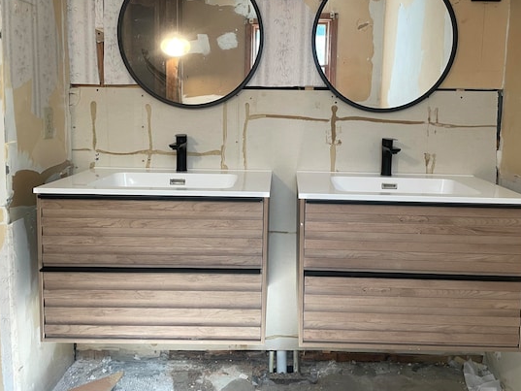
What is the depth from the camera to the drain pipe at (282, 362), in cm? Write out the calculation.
Edges: (281, 350), (281, 373)
Real span parallel to the image plane: about 11.1 cm
Span in pixels = 373 - 350 = 23 px
Focal length: about 420 px
Distance from the camera = focal length * real span / span in pixels = 420 * 11.1 / 23 = 202.7 cm
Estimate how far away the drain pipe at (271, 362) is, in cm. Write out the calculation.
Edges: (271, 350), (271, 373)
Real span parallel to the image plane: about 10.9 cm
Span in pixels = 373 - 350 = 23 px
Distance from the camera = focal length * real span / span in pixels = 420 * 10.9 / 23 = 199.0 cm
